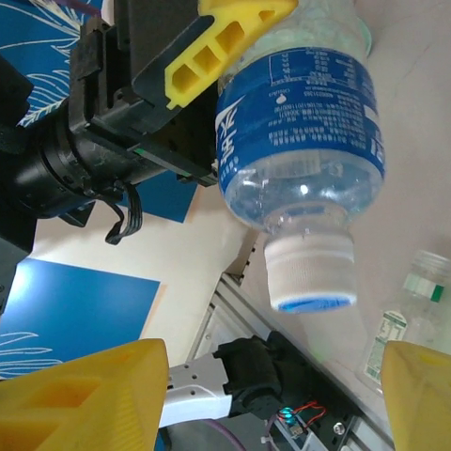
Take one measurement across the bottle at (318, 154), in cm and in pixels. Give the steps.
Real span ≈ 6.3 cm
Edge pixels: (218, 165), (383, 147)
Span in the image = √((383 - 218)² + (165 - 147)²) = 166 px
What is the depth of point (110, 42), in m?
0.15
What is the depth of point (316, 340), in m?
0.54
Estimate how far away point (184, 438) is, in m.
0.70
